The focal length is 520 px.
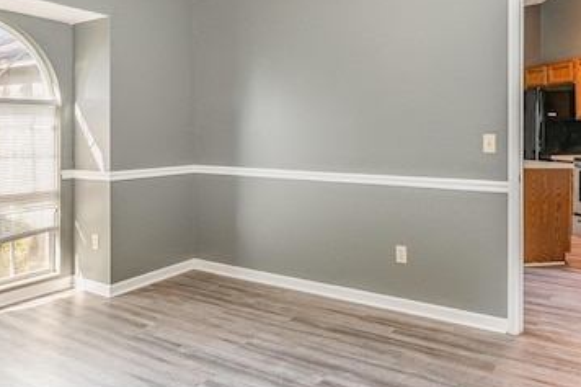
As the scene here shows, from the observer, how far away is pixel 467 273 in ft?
11.4

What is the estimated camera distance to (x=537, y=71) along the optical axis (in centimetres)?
665

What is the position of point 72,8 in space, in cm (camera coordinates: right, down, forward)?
(-157, -132, 354)

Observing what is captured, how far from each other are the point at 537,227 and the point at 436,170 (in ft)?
6.50

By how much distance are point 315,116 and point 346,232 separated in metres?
0.90

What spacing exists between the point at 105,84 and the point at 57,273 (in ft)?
5.13

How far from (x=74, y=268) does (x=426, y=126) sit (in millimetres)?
2981

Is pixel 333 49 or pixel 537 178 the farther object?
pixel 537 178

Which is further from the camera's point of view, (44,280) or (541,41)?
(541,41)

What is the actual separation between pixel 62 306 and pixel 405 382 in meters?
2.46

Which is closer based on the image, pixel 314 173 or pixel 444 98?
pixel 444 98

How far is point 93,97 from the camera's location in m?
3.94

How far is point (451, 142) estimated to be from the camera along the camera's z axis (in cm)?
342

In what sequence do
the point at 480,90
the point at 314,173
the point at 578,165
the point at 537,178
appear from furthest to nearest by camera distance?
the point at 578,165, the point at 537,178, the point at 314,173, the point at 480,90

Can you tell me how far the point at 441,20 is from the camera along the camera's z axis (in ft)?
11.0

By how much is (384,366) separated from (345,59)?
2068mm

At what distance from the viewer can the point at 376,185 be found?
3737mm

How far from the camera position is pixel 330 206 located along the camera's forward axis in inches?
156

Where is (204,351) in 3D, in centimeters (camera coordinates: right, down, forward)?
(-49, 89, 307)

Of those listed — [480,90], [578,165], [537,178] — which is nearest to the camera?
[480,90]

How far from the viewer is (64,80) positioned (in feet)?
13.1

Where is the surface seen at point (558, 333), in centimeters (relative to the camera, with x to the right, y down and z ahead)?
(164, 84, 338)

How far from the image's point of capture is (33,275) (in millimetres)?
4071
